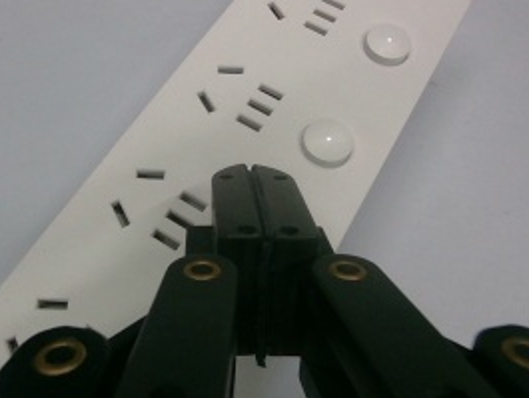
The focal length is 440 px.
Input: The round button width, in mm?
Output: Around 15 millimeters, I'd say.
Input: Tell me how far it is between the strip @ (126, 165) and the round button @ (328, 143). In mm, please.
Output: Roughly 60 millimeters in a straight line.
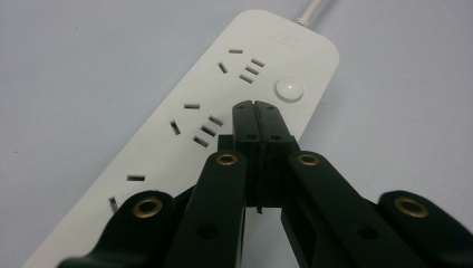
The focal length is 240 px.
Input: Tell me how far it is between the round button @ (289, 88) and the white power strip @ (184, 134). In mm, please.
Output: Roughly 60 millimeters in a straight line.
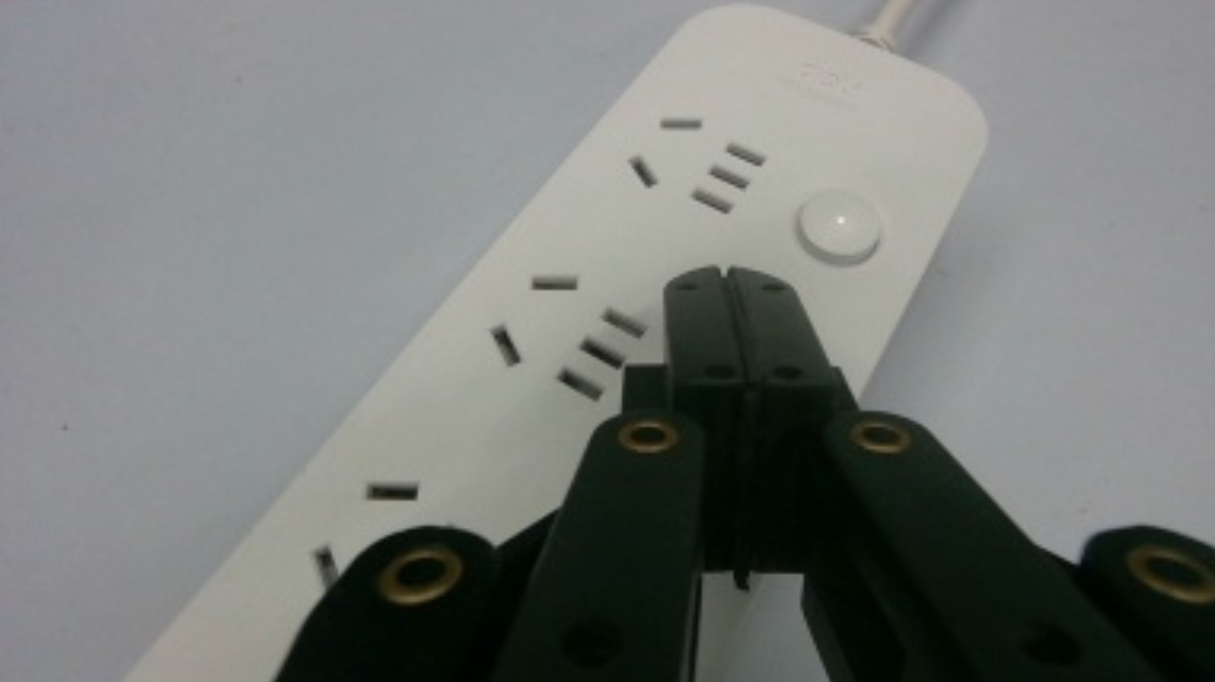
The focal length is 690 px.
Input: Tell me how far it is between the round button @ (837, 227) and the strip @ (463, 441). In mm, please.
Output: Roughly 76 millimeters in a straight line.
